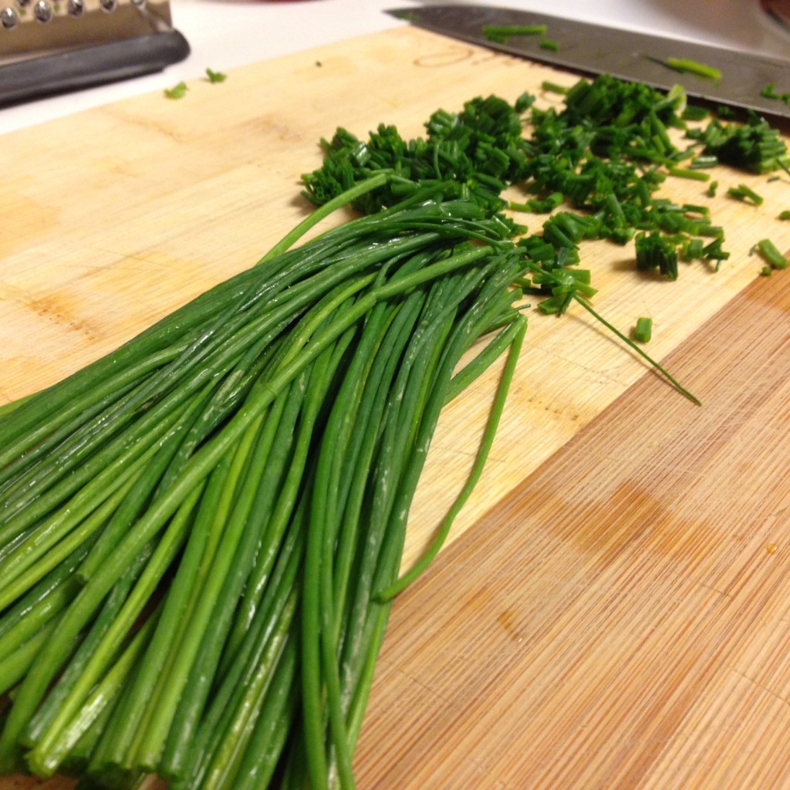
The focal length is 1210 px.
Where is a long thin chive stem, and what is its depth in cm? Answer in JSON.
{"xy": [474, 470], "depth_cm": 28.1}
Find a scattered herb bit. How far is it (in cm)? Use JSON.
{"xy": [511, 32], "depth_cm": 46.3}
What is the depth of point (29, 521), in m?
0.249
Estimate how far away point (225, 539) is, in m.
0.251
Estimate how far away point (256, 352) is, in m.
0.280
